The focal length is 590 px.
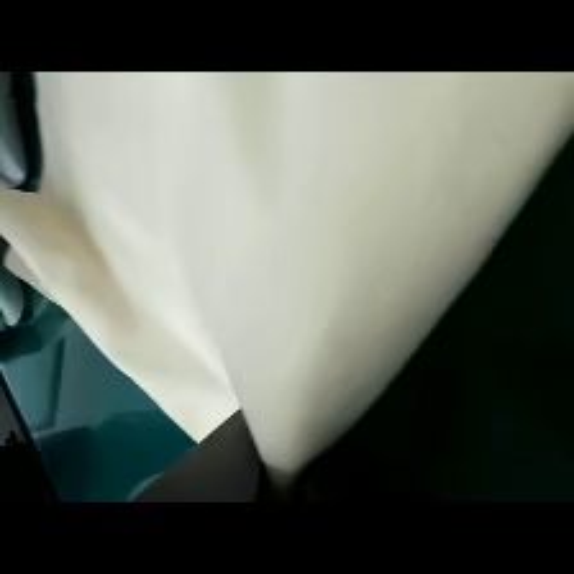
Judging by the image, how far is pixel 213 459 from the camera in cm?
12.0

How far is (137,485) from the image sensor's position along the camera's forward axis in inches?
15.15

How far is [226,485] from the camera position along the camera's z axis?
110mm
